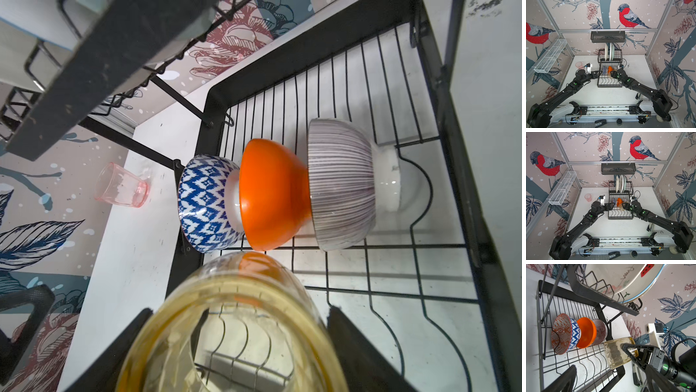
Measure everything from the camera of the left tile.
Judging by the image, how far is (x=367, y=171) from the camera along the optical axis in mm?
160

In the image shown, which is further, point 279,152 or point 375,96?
point 375,96

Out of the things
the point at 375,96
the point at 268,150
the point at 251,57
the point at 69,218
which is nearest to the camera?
the point at 268,150

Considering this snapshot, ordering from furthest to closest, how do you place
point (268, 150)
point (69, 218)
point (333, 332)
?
1. point (69, 218)
2. point (268, 150)
3. point (333, 332)

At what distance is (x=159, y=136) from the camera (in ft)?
1.87

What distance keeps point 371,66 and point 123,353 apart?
0.33 metres

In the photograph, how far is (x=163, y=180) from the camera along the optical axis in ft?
1.60

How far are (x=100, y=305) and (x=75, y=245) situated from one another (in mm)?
211

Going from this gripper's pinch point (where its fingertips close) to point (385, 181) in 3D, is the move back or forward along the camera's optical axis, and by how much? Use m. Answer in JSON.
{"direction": "forward", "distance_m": 0.071}

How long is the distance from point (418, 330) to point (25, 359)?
0.32m

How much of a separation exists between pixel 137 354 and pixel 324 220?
0.13 m

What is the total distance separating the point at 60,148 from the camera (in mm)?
561

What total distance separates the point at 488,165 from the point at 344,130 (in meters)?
0.14

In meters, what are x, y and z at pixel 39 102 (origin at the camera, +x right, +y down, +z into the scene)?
(-0.106, -0.042, 0.094)

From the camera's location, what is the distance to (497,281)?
13.6cm

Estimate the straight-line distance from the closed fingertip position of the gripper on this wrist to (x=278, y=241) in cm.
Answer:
11.9

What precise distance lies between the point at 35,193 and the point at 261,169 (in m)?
0.66

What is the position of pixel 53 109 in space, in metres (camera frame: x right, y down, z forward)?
(-0.103, -0.040, 0.099)

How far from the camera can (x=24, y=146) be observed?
0.430 ft

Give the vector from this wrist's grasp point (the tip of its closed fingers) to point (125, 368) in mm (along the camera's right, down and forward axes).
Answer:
(-33, 2, -28)

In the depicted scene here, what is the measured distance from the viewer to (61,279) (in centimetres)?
53.2

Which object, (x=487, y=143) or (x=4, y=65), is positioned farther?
(x=487, y=143)

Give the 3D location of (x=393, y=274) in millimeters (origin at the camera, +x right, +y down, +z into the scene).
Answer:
(117, 66, 209)

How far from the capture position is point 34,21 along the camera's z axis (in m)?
0.07

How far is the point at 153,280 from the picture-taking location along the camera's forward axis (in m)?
0.39

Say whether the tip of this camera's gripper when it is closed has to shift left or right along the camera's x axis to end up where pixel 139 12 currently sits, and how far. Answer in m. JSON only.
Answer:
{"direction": "left", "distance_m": 0.026}

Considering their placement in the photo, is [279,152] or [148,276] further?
[148,276]
